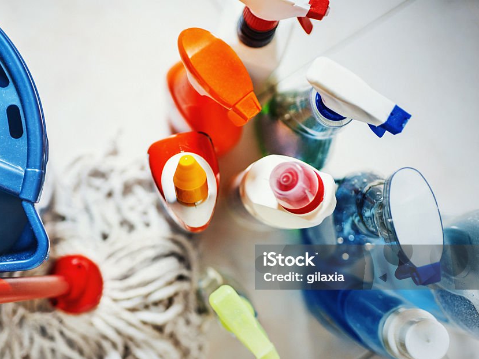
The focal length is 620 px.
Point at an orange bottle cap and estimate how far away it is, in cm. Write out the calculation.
Pixel: (218, 74)
Edge pixels: (184, 30), (252, 117)
Apparent size = sqrt((252 - 184)^2 + (117 - 30)^2) = 110 px
True size ≈ 10.0 cm
Distance from the camera = focal length * true size / apparent size = 620 * 10.0 / 110 = 56.4 cm
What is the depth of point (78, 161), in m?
0.718
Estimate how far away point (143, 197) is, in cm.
70.1
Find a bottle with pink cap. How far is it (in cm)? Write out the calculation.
Pixel: (282, 193)
Edge pixels: (231, 192), (334, 196)
Apparent size = sqrt((334 - 231)^2 + (196 - 192)^2) = 103 px
True size ≈ 9.7 cm
Distance from the camera = focal length * true size / apparent size = 620 * 9.7 / 103 = 58.4 cm
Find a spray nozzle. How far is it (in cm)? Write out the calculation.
Pixel: (353, 98)
Edge pixels: (307, 72), (403, 128)
Apparent size = sqrt((403 - 307)^2 + (128 - 72)^2) = 111 px
True size ≈ 9.4 cm
Distance from the camera = focal length * true size / apparent size = 620 * 9.4 / 111 = 52.5 cm
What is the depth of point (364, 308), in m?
0.665
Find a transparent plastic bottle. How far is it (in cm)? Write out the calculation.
Pixel: (382, 324)
Edge pixels: (304, 295), (446, 347)
Apparent size = sqrt((446 - 304)^2 + (347 - 295)^2) = 151 px
True size ≈ 15.7 cm
Distance from the camera = focal length * true size / apparent size = 620 * 15.7 / 151 = 64.5 cm
